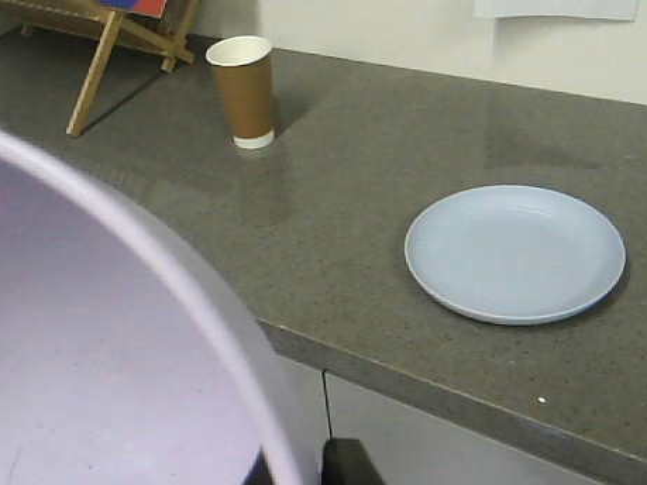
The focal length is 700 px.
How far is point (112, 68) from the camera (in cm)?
125.8
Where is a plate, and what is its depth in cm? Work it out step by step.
Pixel: (515, 254)
Opposite edges: (406, 255), (625, 255)
Apparent size = 625 - 406 = 219 px
True size ~ 21.8 cm
Distance from the camera = focal length * true size / apparent size = 700 * 21.8 / 219 = 69.7 cm
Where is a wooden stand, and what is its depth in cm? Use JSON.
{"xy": [97, 71], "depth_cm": 107.6}
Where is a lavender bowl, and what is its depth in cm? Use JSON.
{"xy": [31, 423], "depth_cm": 16.1}
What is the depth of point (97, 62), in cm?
107.0
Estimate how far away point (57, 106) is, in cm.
116.9
